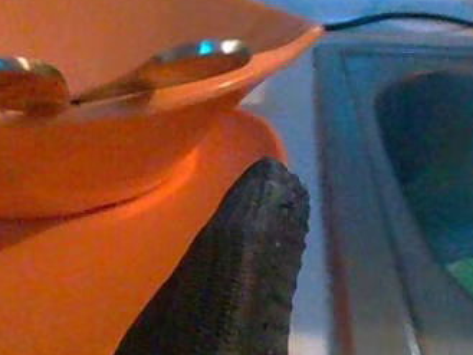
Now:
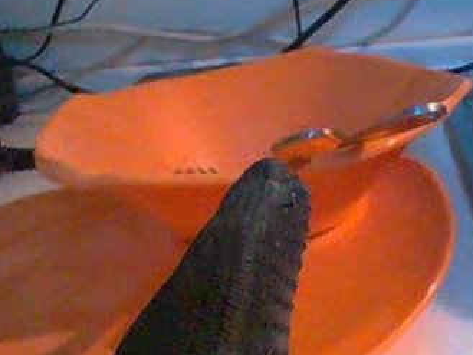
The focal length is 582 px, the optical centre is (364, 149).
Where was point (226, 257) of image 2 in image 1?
on the gripper
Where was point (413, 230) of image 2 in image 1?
hidden
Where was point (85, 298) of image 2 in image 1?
out of view
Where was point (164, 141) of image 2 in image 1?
out of view
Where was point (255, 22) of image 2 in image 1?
out of view
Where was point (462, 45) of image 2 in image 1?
out of view
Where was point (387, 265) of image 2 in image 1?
hidden
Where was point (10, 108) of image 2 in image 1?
out of view
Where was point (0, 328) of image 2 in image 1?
out of view
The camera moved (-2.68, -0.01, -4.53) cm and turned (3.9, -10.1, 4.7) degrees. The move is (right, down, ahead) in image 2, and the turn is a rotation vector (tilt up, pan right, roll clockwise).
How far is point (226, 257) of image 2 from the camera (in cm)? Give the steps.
In image 1: it moves with the camera, so can't triangulate
Depth ≈ 7.2 cm
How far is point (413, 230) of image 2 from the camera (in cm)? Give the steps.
In image 1: hidden, so can't triangulate
Depth ≈ 25.6 cm
